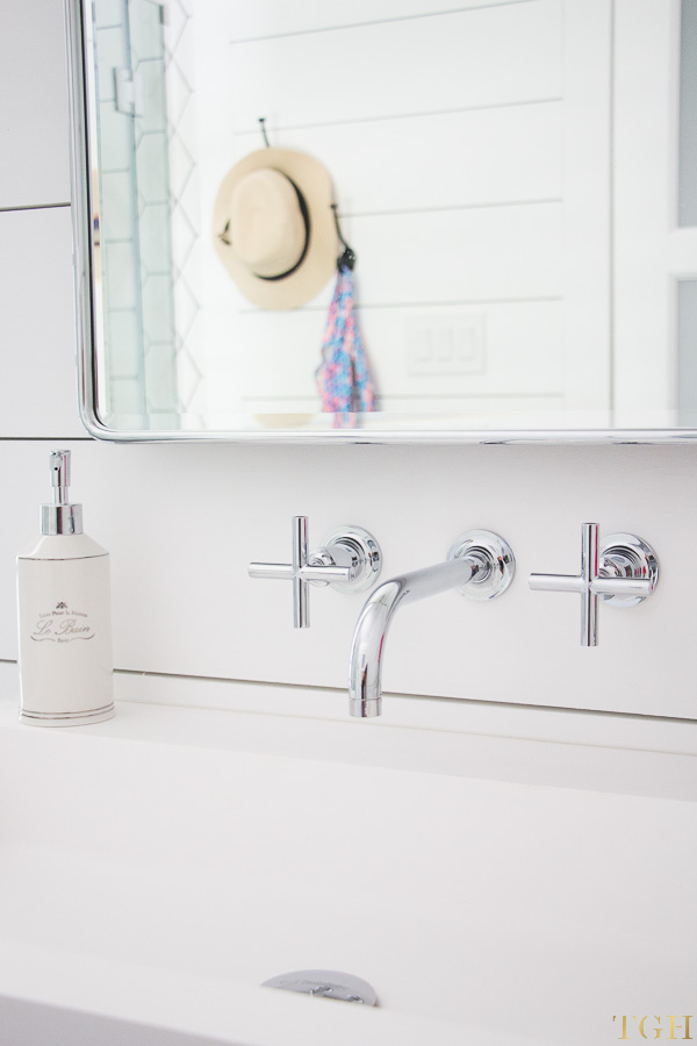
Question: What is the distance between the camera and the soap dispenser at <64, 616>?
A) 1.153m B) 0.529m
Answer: A) 1.153m

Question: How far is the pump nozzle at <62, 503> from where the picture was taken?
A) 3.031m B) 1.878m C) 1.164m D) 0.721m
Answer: C) 1.164m

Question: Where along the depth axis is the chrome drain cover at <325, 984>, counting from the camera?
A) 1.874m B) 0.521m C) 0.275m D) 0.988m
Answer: D) 0.988m

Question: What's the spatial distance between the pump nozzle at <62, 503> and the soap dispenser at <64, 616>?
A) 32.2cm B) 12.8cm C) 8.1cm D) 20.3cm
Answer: C) 8.1cm

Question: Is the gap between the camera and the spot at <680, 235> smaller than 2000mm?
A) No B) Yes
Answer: B) Yes

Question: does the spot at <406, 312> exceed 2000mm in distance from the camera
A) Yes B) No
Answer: B) No

